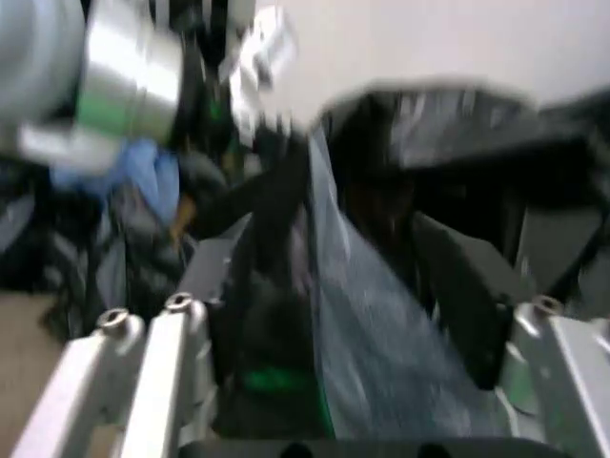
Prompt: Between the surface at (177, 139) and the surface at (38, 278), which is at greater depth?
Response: surface at (38, 278)

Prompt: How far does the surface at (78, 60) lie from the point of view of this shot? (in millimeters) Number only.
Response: 197

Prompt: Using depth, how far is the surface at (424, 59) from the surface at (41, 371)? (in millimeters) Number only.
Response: 724

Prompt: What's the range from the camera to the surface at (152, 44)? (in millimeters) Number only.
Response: 219

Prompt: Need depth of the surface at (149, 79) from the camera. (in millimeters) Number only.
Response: 218

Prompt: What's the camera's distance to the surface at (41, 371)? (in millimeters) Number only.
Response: 508

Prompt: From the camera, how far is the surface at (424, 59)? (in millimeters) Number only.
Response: 471

